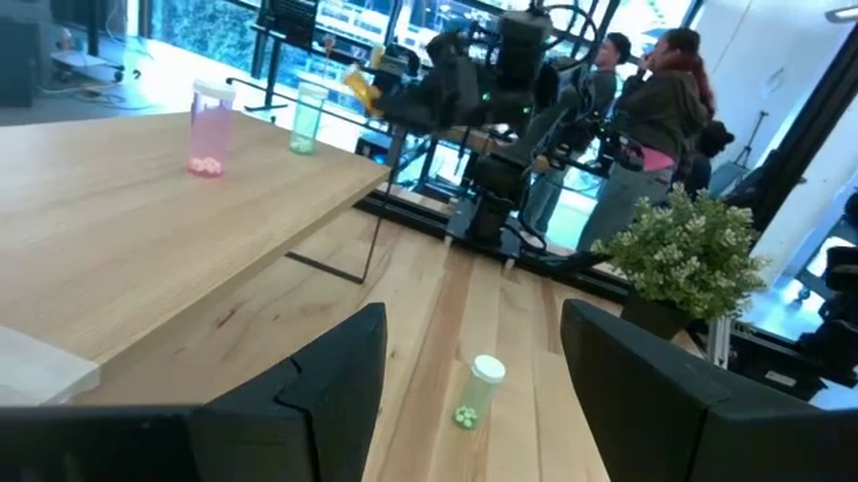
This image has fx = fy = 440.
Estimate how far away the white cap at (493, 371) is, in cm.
35.2
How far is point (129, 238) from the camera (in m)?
0.21
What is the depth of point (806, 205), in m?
3.77
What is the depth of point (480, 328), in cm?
52.3
